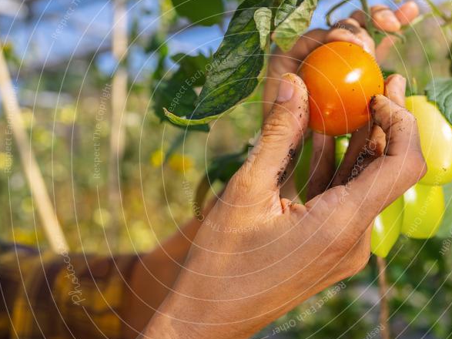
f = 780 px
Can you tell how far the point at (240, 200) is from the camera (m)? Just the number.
0.464
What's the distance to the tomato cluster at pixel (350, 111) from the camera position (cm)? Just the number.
45.7
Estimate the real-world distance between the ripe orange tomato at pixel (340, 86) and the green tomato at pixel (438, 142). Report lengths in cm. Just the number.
7.5
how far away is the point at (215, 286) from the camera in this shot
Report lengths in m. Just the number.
0.486
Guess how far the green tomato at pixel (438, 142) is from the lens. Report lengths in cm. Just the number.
47.6
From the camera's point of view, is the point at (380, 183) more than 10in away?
Yep
